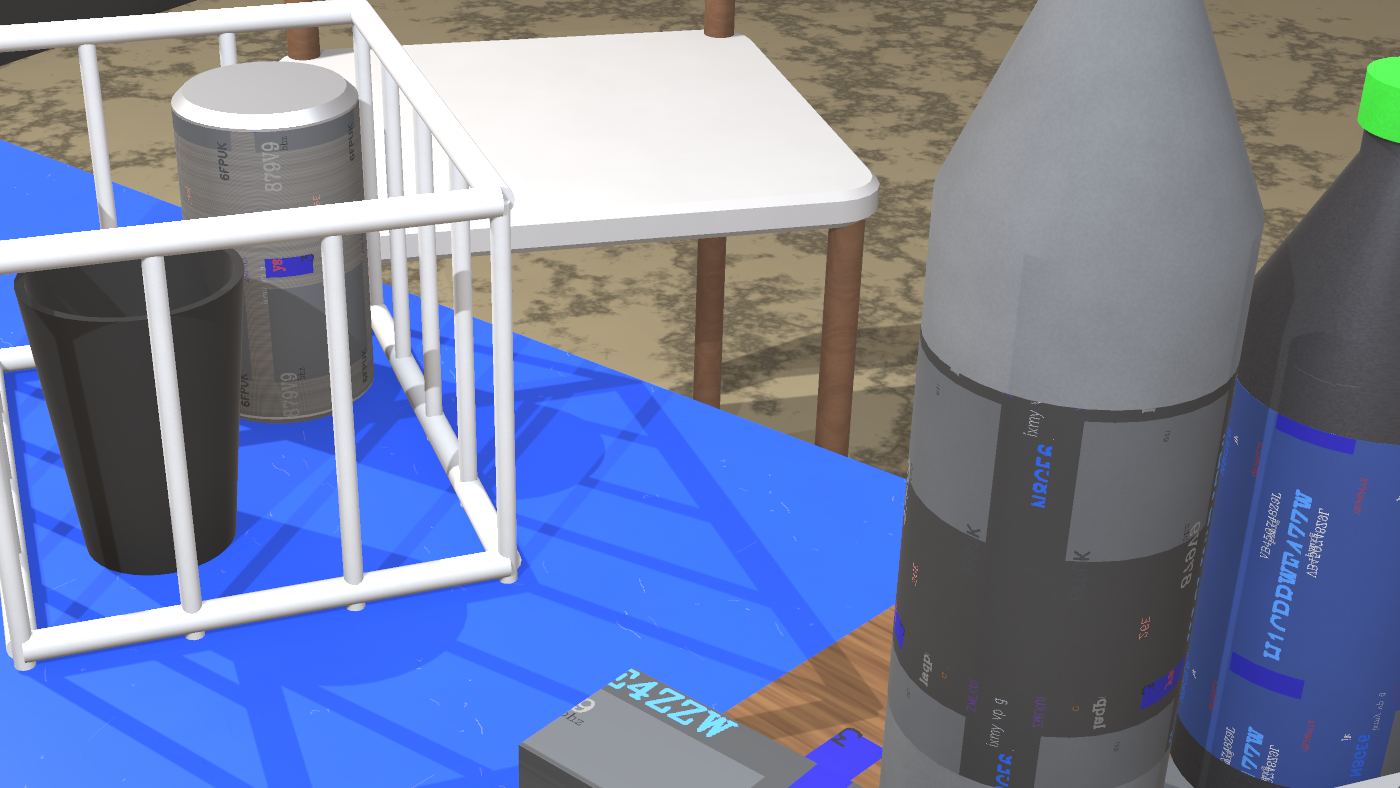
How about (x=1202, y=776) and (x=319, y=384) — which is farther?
(x=319, y=384)

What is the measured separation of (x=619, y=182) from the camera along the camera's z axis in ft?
4.814

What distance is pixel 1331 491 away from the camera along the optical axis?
1.605 ft

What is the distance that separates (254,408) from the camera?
720 mm

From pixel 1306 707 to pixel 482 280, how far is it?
194.4 cm

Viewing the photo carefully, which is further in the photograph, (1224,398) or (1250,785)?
(1250,785)

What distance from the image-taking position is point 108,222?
73.9cm

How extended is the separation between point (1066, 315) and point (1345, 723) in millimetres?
168

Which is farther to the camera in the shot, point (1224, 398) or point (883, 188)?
point (883, 188)

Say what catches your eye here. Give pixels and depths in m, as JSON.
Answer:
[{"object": "can", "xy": [272, 164], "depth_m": 0.675}]

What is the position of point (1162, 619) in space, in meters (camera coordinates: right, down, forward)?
(0.112, 0.055, 0.470)

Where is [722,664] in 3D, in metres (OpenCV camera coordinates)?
(0.007, 0.084, 0.600)

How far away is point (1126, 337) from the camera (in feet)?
1.399

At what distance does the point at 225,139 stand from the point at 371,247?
0.394ft

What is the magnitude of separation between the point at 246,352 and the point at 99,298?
0.256ft

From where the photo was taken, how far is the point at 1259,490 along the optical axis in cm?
50.4

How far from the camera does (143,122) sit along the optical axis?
9.377 feet

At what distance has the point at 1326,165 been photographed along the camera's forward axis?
2839 millimetres
